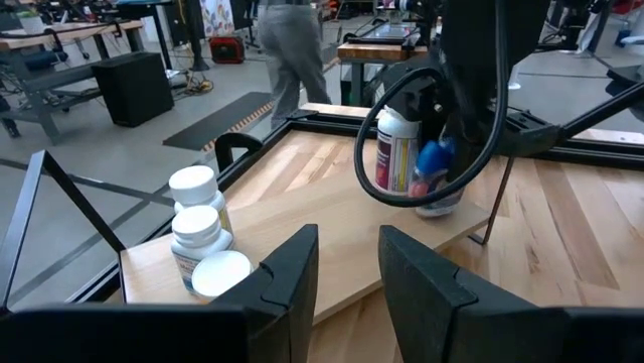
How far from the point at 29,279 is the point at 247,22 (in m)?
4.934

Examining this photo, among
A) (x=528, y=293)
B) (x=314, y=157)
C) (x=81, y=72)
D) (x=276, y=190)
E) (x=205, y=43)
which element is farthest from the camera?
(x=205, y=43)

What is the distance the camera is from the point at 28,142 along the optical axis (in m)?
2.803

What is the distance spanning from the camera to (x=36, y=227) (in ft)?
6.057

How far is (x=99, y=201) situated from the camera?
6.683ft

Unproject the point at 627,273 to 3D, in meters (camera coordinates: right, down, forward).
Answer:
(0.353, 0.104, 0.375)

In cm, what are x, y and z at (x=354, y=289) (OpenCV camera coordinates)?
(3.0, 10.4, 32.0)

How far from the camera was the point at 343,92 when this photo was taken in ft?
6.787

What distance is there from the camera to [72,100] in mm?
3132

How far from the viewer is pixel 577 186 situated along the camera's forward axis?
52.8cm

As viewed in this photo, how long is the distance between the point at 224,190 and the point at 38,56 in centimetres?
351.2

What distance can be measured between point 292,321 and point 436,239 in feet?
1.130

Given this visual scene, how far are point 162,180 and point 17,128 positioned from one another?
205.3 cm

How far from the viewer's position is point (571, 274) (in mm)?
377

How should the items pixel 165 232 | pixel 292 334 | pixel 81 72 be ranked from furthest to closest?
pixel 81 72
pixel 165 232
pixel 292 334

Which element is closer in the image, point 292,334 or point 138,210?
point 292,334

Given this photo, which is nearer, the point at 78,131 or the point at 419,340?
the point at 419,340

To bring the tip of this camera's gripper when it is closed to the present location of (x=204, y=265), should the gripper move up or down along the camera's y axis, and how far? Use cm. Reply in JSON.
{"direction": "down", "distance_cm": 4.7}

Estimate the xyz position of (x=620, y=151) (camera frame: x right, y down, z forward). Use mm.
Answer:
(537, -59, 584)

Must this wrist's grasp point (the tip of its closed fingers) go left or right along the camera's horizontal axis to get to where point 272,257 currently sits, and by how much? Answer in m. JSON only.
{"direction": "left", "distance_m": 0.023}

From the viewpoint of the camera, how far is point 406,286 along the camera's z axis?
7.9 cm

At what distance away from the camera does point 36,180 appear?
0.257 m

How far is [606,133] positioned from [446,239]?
541 millimetres

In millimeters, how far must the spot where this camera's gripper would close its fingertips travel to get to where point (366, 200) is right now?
336

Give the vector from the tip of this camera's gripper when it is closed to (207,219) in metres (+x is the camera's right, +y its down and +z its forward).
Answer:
(-0.112, 0.012, 0.176)

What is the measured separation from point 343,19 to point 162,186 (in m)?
4.385

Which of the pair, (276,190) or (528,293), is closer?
(528,293)
